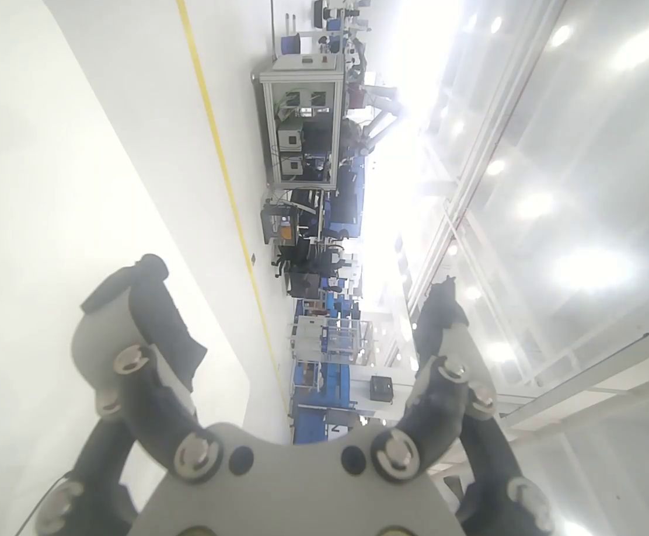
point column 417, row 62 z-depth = 5.80 m.
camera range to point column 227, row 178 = 2.19 m.
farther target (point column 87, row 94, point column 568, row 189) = Point column 568, row 189.
